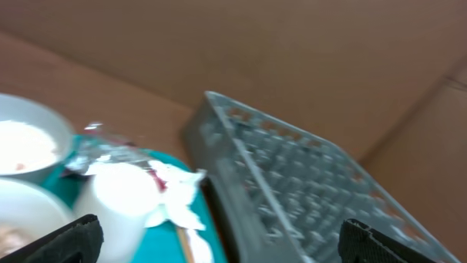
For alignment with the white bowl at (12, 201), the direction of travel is left.
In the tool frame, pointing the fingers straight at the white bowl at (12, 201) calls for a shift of 16.8 centimetres to the left and 6.1 centimetres down.
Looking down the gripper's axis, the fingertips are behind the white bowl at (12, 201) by 8.7 centimetres.
